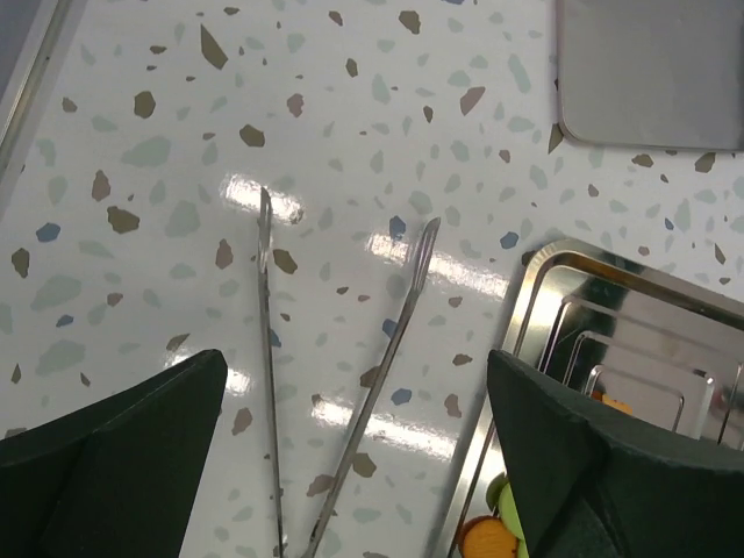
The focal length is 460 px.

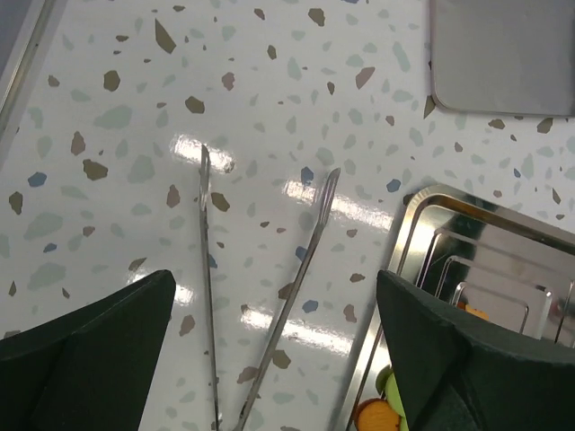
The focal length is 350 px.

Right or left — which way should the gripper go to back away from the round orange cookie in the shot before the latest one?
left

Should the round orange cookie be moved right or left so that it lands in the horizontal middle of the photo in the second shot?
left

